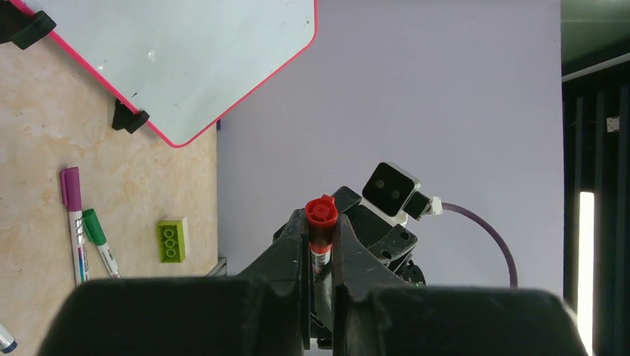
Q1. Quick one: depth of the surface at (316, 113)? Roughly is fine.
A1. about 34 in

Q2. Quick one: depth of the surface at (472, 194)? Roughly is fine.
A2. about 34 in

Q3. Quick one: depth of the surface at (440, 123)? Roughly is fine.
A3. about 34 in

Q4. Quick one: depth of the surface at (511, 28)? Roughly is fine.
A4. about 34 in

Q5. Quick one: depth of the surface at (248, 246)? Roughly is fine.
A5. about 34 in

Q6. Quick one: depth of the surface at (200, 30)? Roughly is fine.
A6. about 14 in

